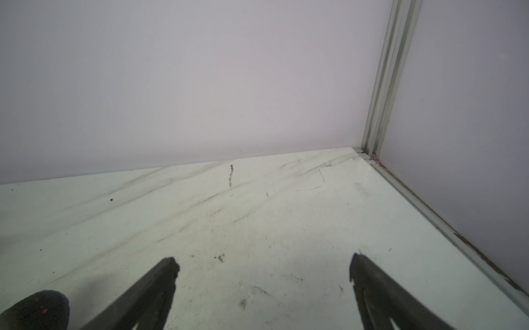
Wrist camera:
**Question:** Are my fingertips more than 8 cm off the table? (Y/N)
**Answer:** Y

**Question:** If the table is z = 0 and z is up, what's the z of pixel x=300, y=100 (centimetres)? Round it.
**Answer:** Its height is 11 cm.

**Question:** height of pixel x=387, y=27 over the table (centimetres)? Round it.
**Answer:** Its height is 23 cm.

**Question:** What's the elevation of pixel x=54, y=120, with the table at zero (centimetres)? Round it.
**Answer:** Its height is 10 cm.

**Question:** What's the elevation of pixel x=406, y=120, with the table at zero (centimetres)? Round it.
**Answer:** It's 8 cm up.

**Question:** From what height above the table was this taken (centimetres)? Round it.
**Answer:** It's 21 cm up.

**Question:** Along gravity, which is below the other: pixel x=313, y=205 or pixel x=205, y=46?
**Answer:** Pixel x=313, y=205 is lower.

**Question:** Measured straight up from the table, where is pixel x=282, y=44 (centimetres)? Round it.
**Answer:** It's 21 cm up.

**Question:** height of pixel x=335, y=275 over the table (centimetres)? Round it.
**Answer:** It's 0 cm up.

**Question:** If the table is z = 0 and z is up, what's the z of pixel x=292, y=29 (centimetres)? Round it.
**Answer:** Its height is 24 cm.

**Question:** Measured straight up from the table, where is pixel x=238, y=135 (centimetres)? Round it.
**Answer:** It's 4 cm up.

